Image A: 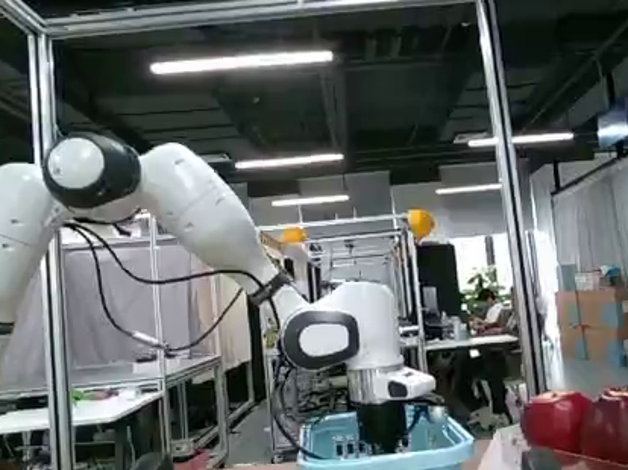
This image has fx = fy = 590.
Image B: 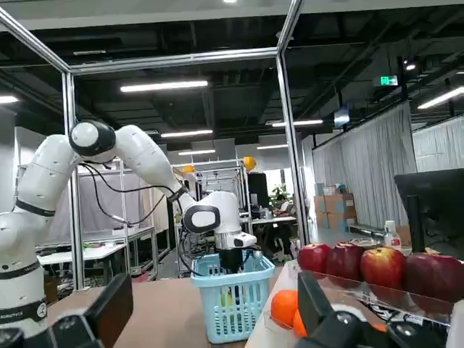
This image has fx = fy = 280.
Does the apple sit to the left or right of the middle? right
